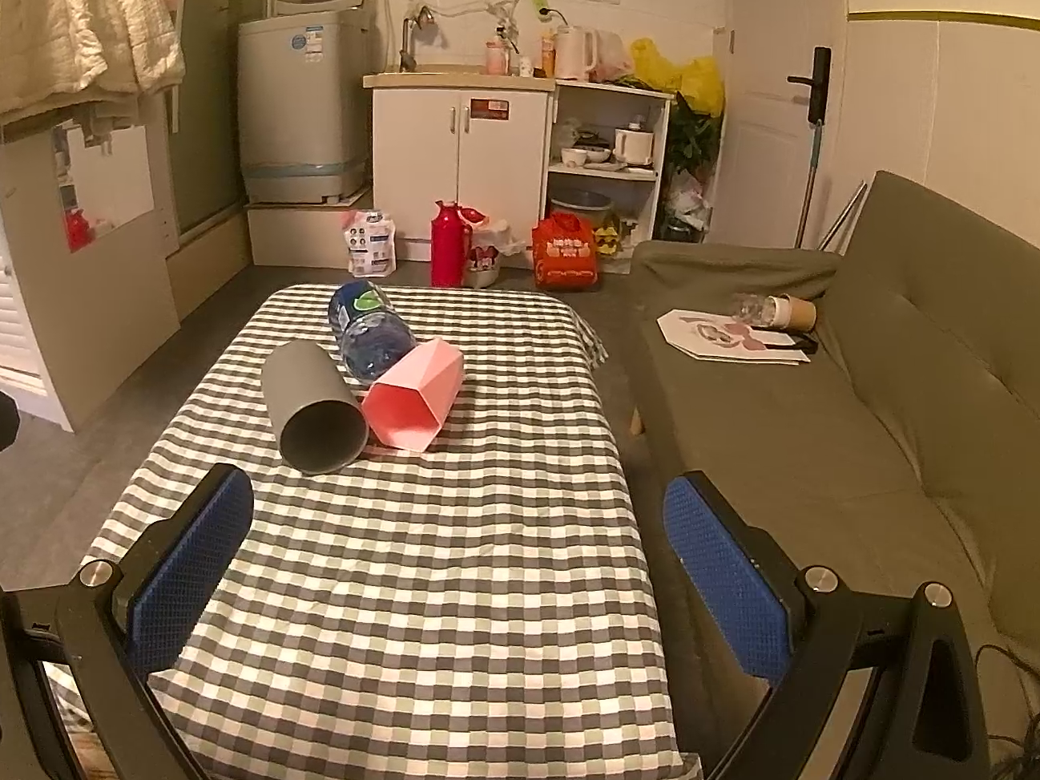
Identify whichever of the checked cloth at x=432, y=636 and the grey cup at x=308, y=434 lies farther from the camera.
grey cup
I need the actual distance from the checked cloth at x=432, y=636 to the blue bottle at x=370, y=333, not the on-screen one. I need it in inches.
11.1
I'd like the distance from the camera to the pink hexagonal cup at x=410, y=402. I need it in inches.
15.7
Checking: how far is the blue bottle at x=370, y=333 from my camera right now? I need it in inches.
18.0
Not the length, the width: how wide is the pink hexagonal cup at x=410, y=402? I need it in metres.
0.060
